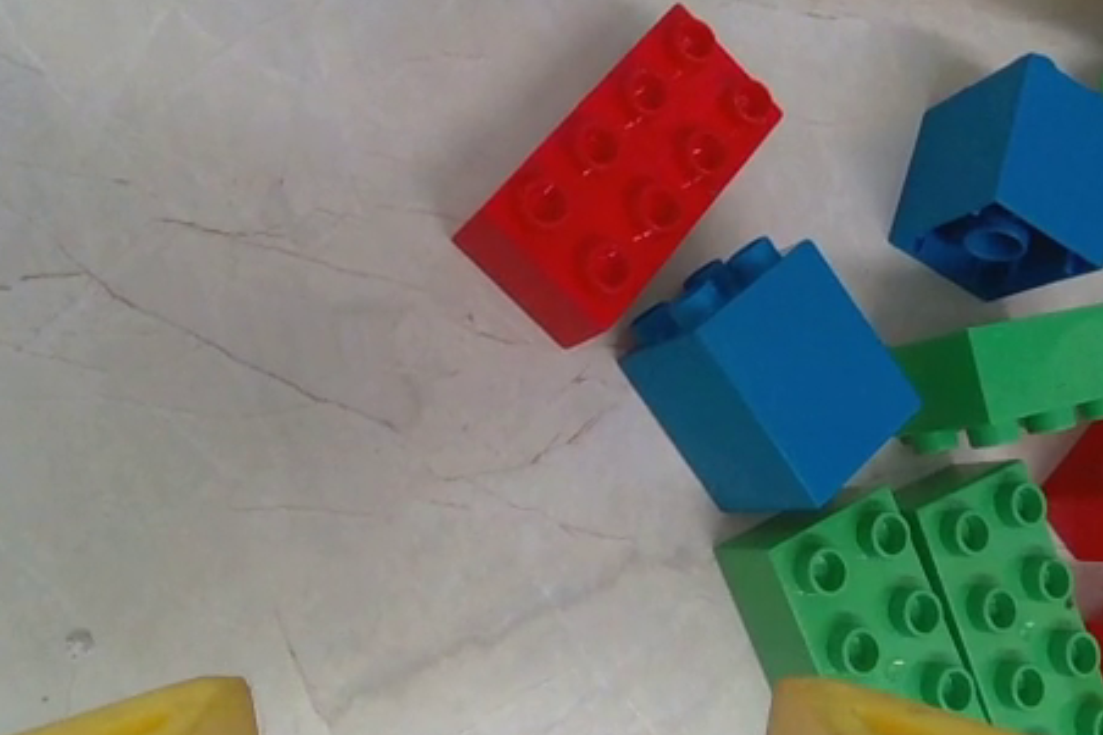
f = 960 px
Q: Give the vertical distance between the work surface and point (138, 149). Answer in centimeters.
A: 0.0 centimetres
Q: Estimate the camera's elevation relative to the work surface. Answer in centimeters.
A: 17.2 centimetres
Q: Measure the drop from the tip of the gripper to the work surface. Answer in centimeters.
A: 8.0 centimetres
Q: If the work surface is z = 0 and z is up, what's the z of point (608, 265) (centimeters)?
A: 2.0 centimetres
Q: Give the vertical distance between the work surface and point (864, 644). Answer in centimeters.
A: 2.0 centimetres
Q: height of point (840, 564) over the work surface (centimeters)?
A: 2.2 centimetres
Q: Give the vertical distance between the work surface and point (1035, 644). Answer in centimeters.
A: 1.9 centimetres
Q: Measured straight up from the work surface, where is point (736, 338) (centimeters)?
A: 3.1 centimetres
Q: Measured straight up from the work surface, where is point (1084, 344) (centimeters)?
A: 3.2 centimetres
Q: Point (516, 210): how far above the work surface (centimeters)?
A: 2.1 centimetres
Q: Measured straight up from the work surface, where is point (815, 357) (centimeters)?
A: 3.1 centimetres
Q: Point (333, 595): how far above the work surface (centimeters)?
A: 0.0 centimetres
